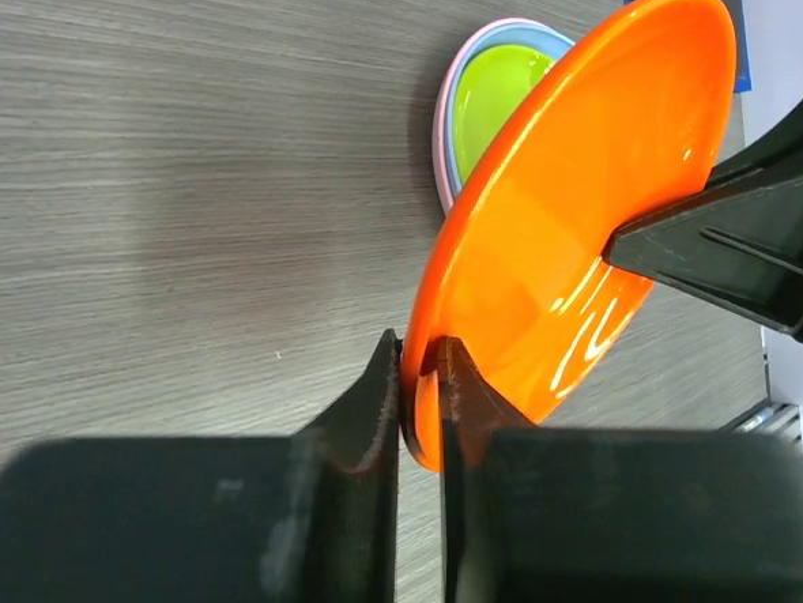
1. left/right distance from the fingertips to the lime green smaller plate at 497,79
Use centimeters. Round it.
Right: 5 cm.
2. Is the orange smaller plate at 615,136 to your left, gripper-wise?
No.
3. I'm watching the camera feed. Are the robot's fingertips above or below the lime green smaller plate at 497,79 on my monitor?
Below.
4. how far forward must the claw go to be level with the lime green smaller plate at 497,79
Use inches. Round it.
10 in.
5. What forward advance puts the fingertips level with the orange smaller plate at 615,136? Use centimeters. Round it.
6 cm.
